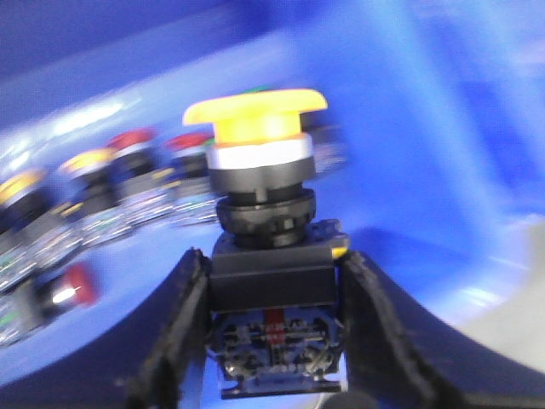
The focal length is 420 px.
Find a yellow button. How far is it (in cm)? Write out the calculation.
Position in the image: (264, 117)
Endpoints: (252, 92), (258, 142)
Span in the image = sqrt((258 - 252)^2 + (142 - 92)^2) = 50 px
Physical span: about 1.2 cm
Distance from the camera = focal length * physical span / span in the image = 420 * 1.2 / 50 = 10.1 cm
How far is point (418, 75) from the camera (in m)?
0.24
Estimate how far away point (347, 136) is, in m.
0.35
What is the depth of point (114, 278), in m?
0.35
